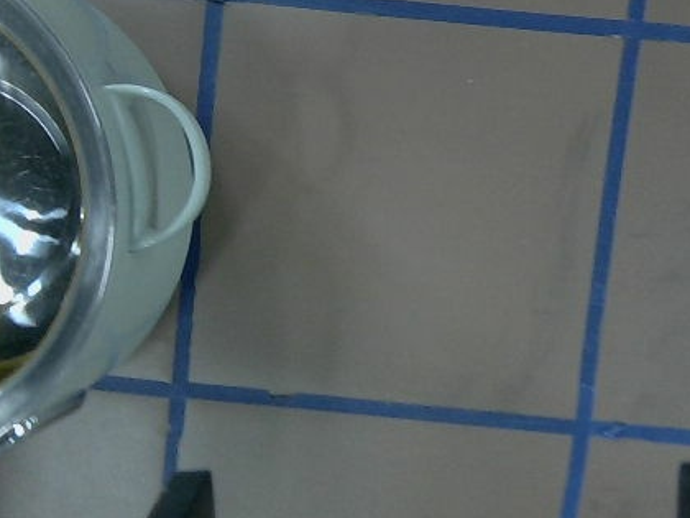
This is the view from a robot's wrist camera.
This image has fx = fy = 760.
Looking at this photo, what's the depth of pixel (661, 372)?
45.1 cm.

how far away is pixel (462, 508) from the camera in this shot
47.2 cm.

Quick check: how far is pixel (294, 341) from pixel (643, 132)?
23.9 cm.

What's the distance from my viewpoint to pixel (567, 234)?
44.3 cm.

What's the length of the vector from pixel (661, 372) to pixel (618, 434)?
4.6 cm.

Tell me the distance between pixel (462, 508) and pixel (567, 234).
17.9 cm.

